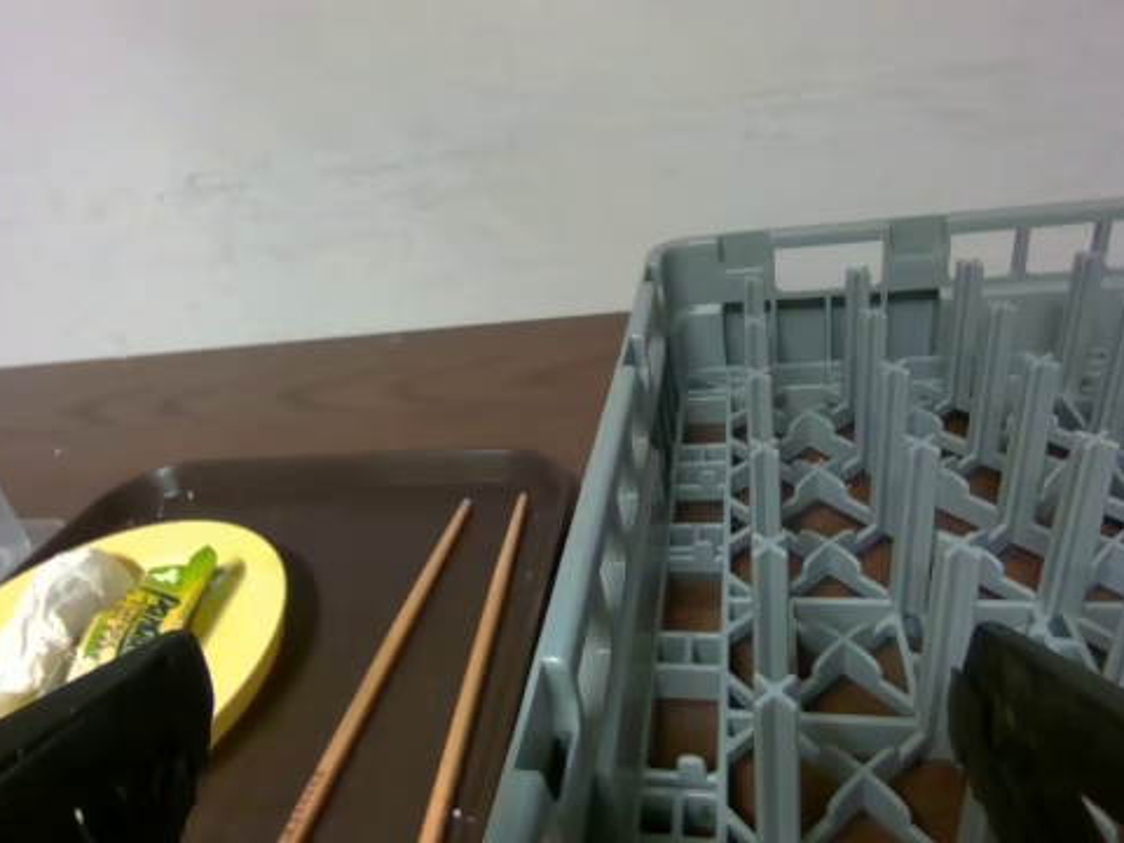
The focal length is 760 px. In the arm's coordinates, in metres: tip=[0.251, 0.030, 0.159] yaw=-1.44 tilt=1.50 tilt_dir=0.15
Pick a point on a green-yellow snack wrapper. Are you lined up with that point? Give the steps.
Green-yellow snack wrapper: pixel (158, 607)
Going straight down, the gripper lands: below the picture
Gap right in the picture ≈ -0.231 m
Gap up in the picture ≈ 0.207 m
Picture right, in the arm's axes = (cos(yaw), sin(yaw)) = (cos(-1.44), sin(-1.44)) = (0.130, -0.991)
Picture up, in the arm's axes = (-sin(yaw), cos(yaw)) = (0.991, 0.130)
Move = gap right * picture right + gap up * picture up = -0.231 * (0.130, -0.991) + 0.207 * (0.991, 0.130) = (0.175, 0.256) m
Target = tip + move = (0.251, 0.030) + (0.175, 0.256) = (0.426, 0.286) m
Distance to move = sqrt(0.175^2 + 0.256^2) = 0.310 m
Lined up (within 0.02 m)? 0.310 >= 0.02, so no
